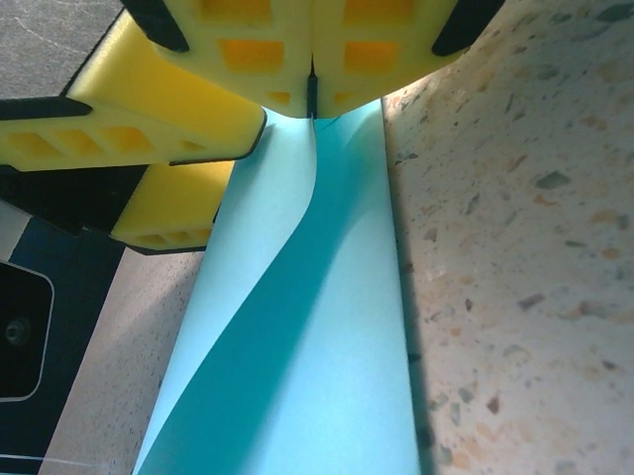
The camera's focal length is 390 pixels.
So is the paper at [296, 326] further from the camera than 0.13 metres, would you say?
no
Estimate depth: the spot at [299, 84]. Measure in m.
approx. 0.073 metres
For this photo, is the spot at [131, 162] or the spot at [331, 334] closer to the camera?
the spot at [331, 334]
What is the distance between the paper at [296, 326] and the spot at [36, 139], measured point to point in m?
approx. 0.077 metres
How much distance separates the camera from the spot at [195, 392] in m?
approx. 0.085 metres
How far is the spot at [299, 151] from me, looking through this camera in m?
approx. 0.092 metres
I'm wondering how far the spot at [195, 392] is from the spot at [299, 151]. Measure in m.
approx. 0.060 metres
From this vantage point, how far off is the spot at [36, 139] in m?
approx. 0.092 metres
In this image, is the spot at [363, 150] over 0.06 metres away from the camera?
yes
